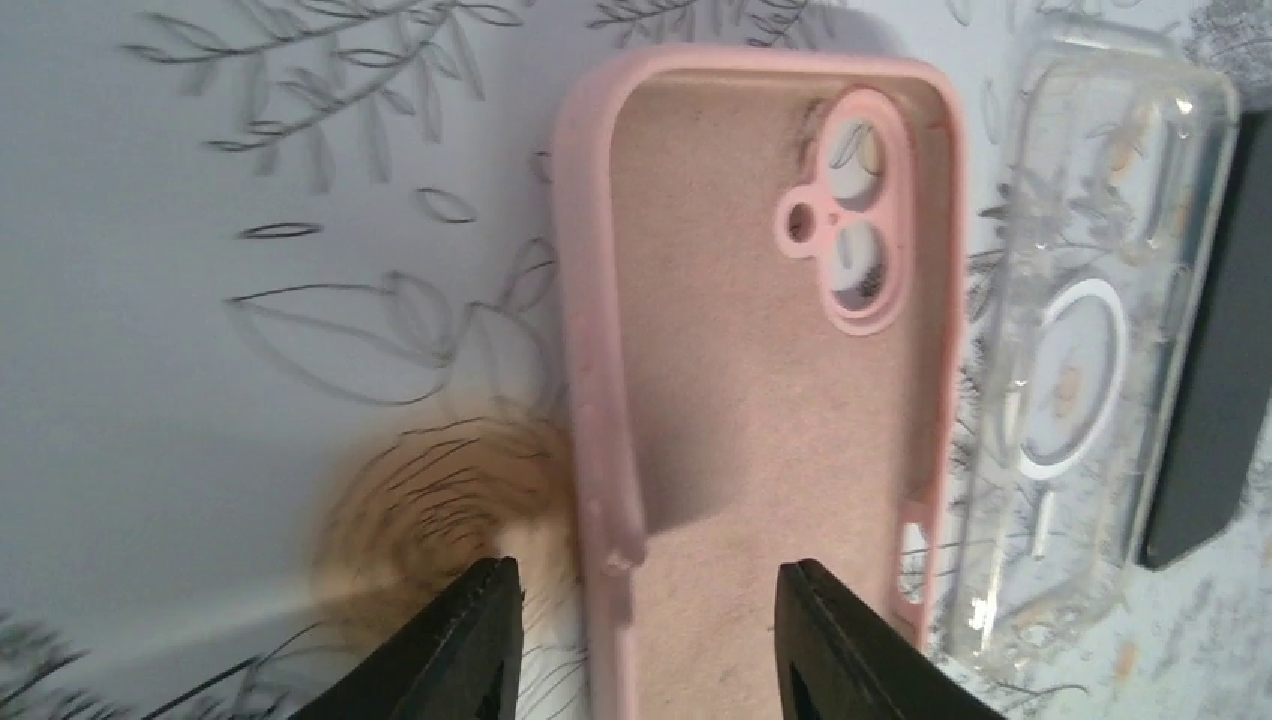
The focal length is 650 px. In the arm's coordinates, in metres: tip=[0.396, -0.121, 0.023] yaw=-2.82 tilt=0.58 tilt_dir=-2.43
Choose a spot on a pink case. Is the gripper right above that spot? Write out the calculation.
Pink case: at (750, 375)
Spot straight below the gripper: (630, 574)
Error right in the picture ≈ 0.029 m
Error up in the picture ≈ 0.026 m
Picture right, in the arm's axes = (cos(yaw), sin(yaw)) = (cos(-2.82), sin(-2.82)) = (-0.949, -0.316)
Picture up, in the arm's axes = (-sin(yaw), cos(yaw)) = (0.316, -0.949)
Move = error right × picture right + error up × picture up = 0.029 × (-0.949, -0.316) + 0.026 × (0.316, -0.949) = (-0.019, -0.034) m
Target = tip + move = (0.396, -0.121) + (-0.019, -0.034) = (0.377, -0.155) m
Distance to move = √((-0.019)² + (-0.034)²) = 0.039 m
Lined up (within 0.02 m)? 0.039 ≥ 0.02, so no
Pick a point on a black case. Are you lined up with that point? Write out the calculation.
Black case: at (1215, 405)
Spot straight below the gripper: (630, 574)
Error right in the picture ≈ 0.221 m
Error up in the picture ≈ -0.011 m (measured in the arm's xy plane; from this camera angle, the point appears above the landing spot)
Picture right, in the arm's axes = (cos(yaw), sin(yaw)) = (cos(-2.82), sin(-2.82)) = (-0.949, -0.316)
Picture up, in the arm's axes = (-sin(yaw), cos(yaw)) = (0.316, -0.949)
Move = error right × picture right + error up × picture up = 0.221 × (-0.949, -0.316) + (-0.011) × (0.316, -0.949) = (-0.213, -0.059) m
Target = tip + move = (0.396, -0.121) + (-0.213, -0.059) = (0.183, -0.180) m
Distance to move = √((-0.213)² + (-0.059)²) = 0.221 m
Lined up (within 0.02 m)? 0.221 ≥ 0.02, so no
